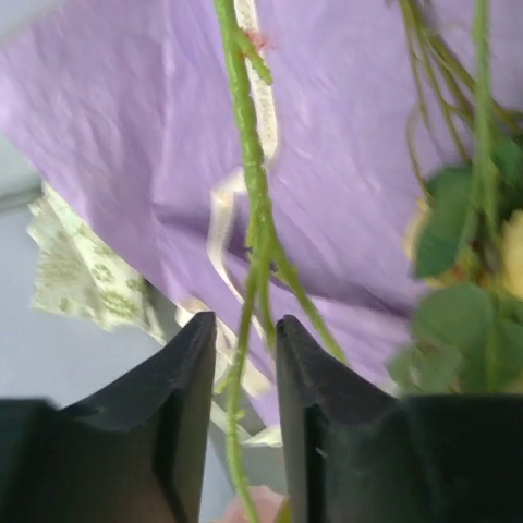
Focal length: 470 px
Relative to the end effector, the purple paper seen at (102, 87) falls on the left.
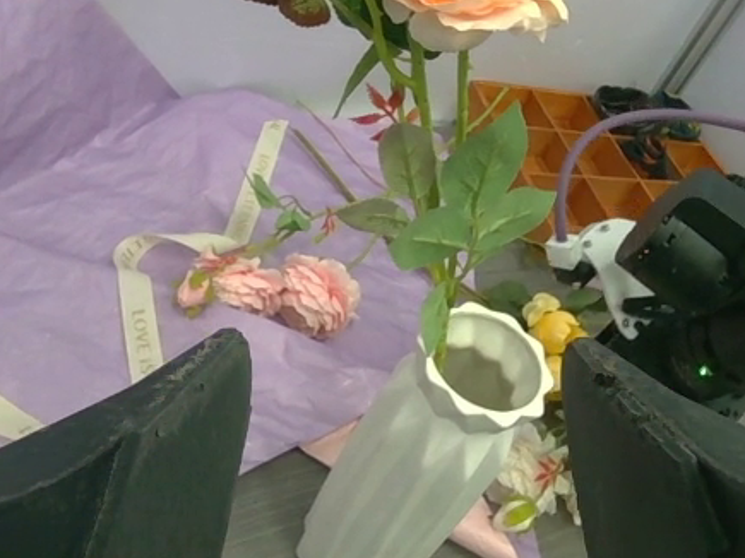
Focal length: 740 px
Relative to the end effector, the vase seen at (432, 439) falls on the right.
